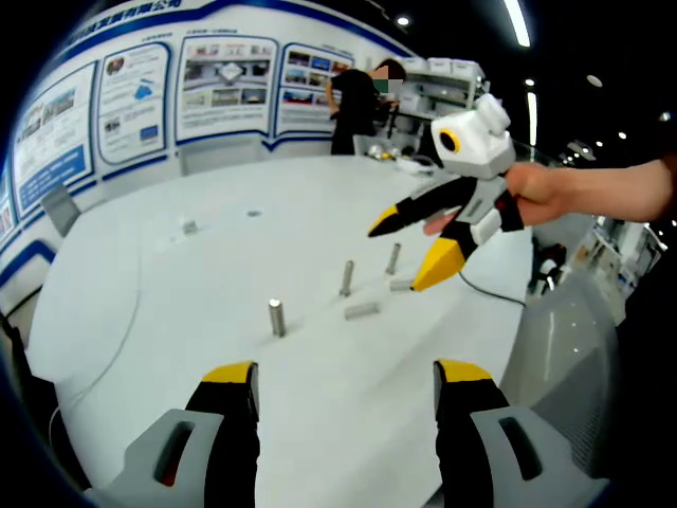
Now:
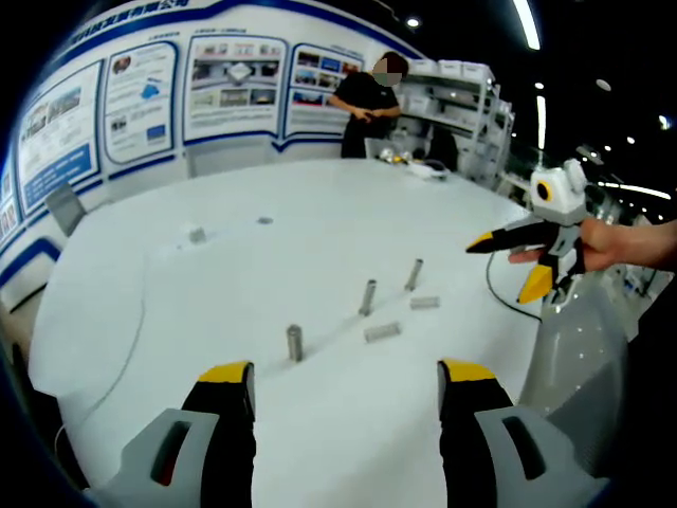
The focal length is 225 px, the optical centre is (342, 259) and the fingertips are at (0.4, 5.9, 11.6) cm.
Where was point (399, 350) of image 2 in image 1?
[379, 329]
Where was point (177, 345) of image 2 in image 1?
[170, 328]
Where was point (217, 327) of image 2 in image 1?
[207, 310]
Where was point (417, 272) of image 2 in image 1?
[396, 256]
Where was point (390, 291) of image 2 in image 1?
[370, 273]
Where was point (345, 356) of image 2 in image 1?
[326, 333]
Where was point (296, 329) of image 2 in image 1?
[278, 304]
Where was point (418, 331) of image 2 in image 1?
[397, 312]
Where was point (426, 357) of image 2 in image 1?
[405, 336]
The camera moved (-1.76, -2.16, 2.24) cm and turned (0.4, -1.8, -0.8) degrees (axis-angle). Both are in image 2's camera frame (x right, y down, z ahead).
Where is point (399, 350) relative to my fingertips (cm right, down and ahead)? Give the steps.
Match in image 1: (379, 329)
Lens distortion: too large to triangulate
Depth by eye ≈ 26.8 cm
Right of the camera ≈ 7.4 cm
Down from the camera ≈ 11.9 cm
From the fingertips = (right, down, depth) - fingertips = (7.4, 11.9, 26.8) - (0.4, 5.9, 11.6) = (7.0, 6.0, 15.2) cm
Would closing now pinch that exact spot? no
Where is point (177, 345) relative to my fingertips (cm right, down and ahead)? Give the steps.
Match in image 1: (170, 328)
Lens distortion: too large to triangulate
Depth by eye ≈ 21.6 cm
Right of the camera ≈ -21.3 cm
Down from the camera ≈ 11.1 cm
From the fingertips = (right, down, depth) - fingertips = (-21.3, 11.1, 21.6) - (0.4, 5.9, 11.6) = (-21.7, 5.2, 10.0) cm
Would closing now pinch that exact spot? no
